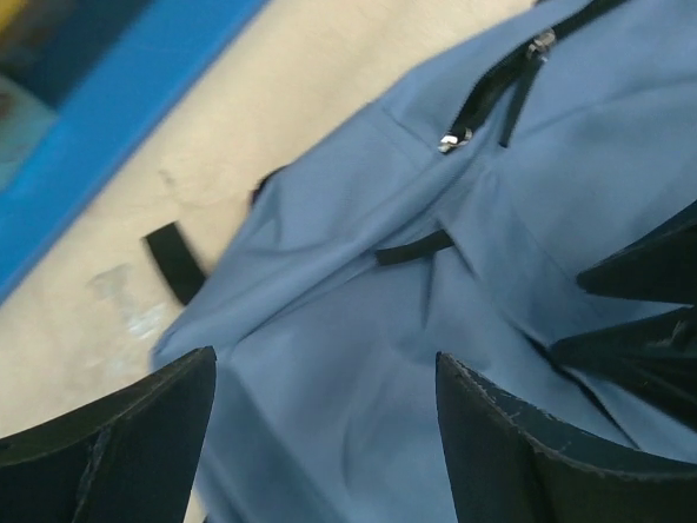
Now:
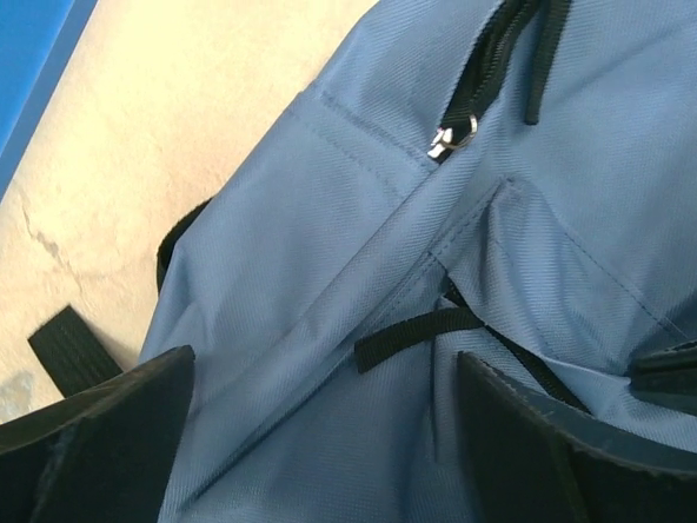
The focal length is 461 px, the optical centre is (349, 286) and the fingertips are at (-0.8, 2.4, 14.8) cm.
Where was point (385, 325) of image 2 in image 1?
[399, 242]
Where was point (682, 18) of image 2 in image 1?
[594, 100]
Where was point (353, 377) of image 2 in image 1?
[374, 270]
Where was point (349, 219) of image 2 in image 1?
[385, 178]
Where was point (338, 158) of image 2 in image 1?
[385, 142]
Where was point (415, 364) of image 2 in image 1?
[419, 267]
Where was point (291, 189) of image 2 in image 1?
[352, 156]
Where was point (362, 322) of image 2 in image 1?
[382, 240]
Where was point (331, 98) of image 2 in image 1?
[386, 109]
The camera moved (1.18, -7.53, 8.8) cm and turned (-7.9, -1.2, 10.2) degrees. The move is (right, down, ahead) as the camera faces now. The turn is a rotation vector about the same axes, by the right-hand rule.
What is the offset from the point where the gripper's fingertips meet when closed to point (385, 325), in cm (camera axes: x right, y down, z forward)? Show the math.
In image 1: (399, 242)
Lens distortion: small
With the camera's turn undone = (399, 242) rotated by (7.9, 1.2, -10.2) degrees = (396, 167)
Shift in y = 167 − 325 = -158 px
Pixels from centre = 167 − 286 = -119 px
Depth = (focal length × move down − pixels from centre × move ahead) / shift = (461 × (-7.53) − (-119) × 8.8) / (-158) = (-3471.33 − (-1047.2)) / (-158) = -2424.13 / (-158) = 15.3 cm
Right of the camera = (x − centre x) × depth / focal length = (385 − 349) × 15.3 / 461 = 1.2 cm
Down from the camera = (y − centre y) × depth / focal length = (325 − 286) × 15.3 / 461 = 1.3 cm
From the fingertips = (right, down, depth) − fingertips = (1.2, 1.3, 15.3) − (-0.8, 2.4, 14.8) = (2.0, -1.1, 0.5) cm
Between the fingers? maybe
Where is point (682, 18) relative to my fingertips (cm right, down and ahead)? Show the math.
In image 1: (594, 100)
Lens distortion: small
With the camera's turn undone = (594, 100) rotated by (7.9, 1.2, -10.2) degrees = (580, -28)
Shift in x = 580 − 682 = -102 px
Pixels from centre = 580 − 349 = 231 px
Depth = (focal length × move right − pixels from centre × move ahead) / shift = (461 × 1.18 − 231 × 8.8) / (-102) = (543.98 − 2032.8) / (-102) = -1488.82 / (-102) = 14.6 cm
Right of the camera ≈ 10.7 cm
Down from the camera ≈ -8.6 cm
From the fingertips = (right, down, depth) − fingertips = (10.7, -8.6, 14.6) − (-0.8, 2.4, 14.8) = (11.5, -11.0, -0.2) cm
Between the fingers? no
